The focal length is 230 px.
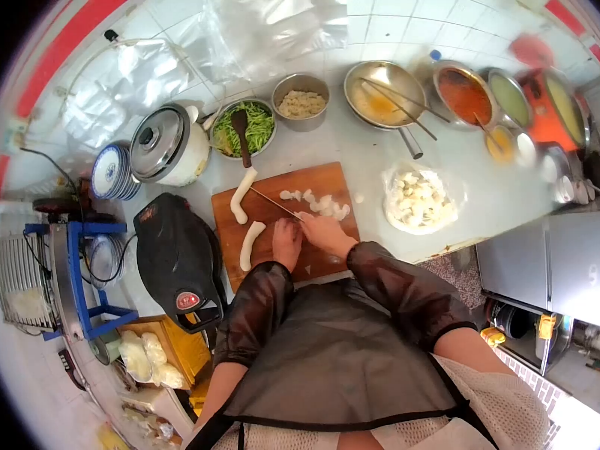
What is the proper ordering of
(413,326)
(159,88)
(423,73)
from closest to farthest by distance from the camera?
1. (413,326)
2. (159,88)
3. (423,73)

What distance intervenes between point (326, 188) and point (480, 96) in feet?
2.082

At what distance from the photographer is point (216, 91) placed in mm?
547

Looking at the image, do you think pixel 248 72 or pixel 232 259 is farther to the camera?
pixel 232 259

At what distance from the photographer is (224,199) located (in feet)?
2.097

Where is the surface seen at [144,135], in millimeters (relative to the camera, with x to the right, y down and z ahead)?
(-396, -222, 451)

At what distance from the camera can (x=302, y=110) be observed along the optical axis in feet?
2.024

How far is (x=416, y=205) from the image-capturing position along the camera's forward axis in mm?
596

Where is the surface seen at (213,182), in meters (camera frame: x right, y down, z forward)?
(-0.272, -0.132, 0.674)

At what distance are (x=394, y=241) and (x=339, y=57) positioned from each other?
0.558m

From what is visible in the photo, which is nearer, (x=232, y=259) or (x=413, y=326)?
(x=413, y=326)

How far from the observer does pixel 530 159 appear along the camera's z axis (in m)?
0.536

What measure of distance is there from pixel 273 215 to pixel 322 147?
247mm

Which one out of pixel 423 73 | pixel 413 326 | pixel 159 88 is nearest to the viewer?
pixel 413 326

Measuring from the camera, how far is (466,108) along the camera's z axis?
511 mm

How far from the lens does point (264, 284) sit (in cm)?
48.0

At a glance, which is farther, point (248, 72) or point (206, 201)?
point (206, 201)

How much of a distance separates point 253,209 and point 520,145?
0.999 metres

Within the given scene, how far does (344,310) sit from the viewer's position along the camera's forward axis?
0.349 m

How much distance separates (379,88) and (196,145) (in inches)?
21.79

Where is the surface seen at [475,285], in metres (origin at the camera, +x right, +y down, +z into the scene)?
(1.297, 0.451, 1.308)

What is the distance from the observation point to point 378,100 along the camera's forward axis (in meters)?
0.610

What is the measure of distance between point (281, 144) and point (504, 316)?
170.2 centimetres
